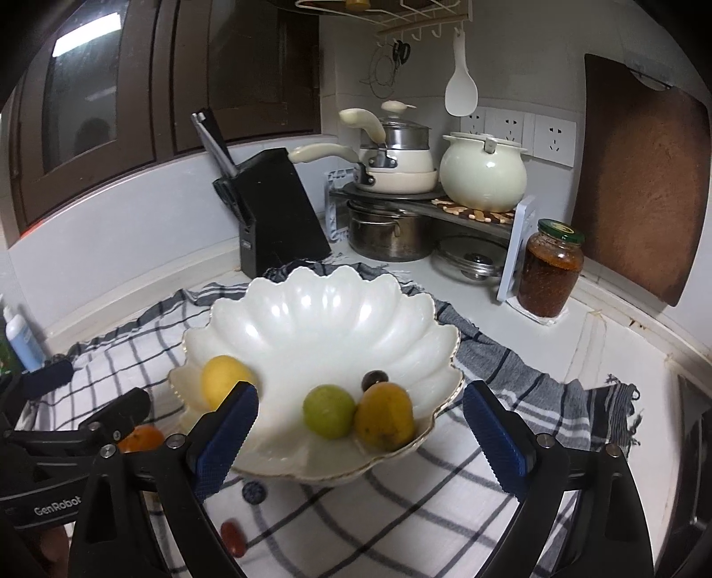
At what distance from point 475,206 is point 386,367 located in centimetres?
30.3

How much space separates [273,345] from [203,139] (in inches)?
12.68

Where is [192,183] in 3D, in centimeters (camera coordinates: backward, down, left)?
(-40.5, -22.8, 31.2)

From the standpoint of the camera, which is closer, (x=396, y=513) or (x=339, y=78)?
(x=396, y=513)

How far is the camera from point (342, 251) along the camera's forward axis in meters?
0.590

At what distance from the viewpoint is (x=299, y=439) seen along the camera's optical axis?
9.01 inches

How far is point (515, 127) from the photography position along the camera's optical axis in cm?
38.7

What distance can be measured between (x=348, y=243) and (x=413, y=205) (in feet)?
0.709

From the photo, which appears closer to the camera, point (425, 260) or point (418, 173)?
point (418, 173)

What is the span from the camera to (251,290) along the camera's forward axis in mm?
340

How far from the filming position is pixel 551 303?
1.179 feet

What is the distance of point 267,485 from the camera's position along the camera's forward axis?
0.193 metres

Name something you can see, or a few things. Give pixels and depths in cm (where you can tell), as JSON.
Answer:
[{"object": "black knife block", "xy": [276, 209], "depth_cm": 43.0}, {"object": "white scalloped bowl", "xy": [321, 312], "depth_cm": 36.2}, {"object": "dark grape", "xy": [373, 378]}, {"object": "green fruit", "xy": [328, 411], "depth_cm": 21.4}, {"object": "cream pot", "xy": [482, 174], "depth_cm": 36.3}, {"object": "yellow lemon", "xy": [221, 380], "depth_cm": 21.7}]

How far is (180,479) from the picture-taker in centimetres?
5.0

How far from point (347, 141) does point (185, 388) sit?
611mm

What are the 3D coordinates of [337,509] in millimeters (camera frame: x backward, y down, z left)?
(-179, 166, 18)

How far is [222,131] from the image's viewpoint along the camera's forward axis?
44.3cm

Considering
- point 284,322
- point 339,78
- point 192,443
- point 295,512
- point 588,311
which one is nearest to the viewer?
point 192,443
